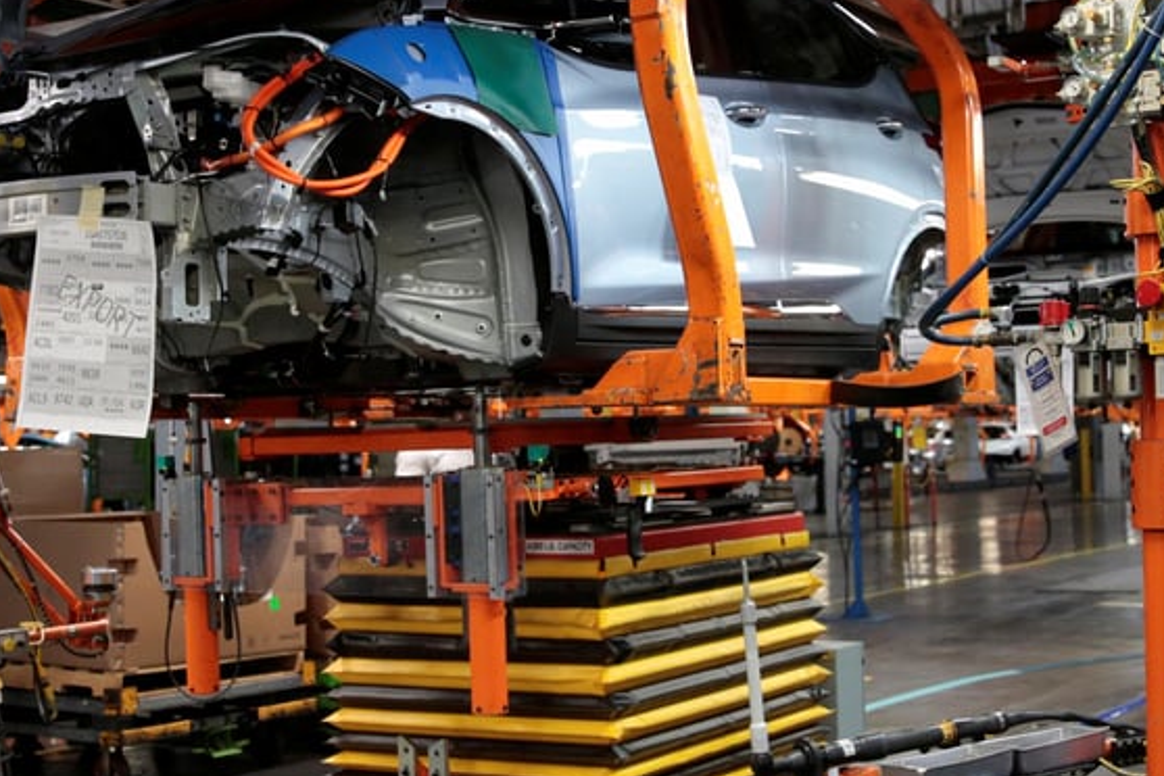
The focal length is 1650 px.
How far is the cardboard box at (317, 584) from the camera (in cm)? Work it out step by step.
Endpoints: (323, 513), (321, 664)
Actual span ~ 39.4 cm
Span in the image = sqrt((323 - 321)**2 + (664 - 513)**2) = 151 px
Distance = focal length * actual span / span in the image = 1650 * 39.4 / 151 = 430.5 cm
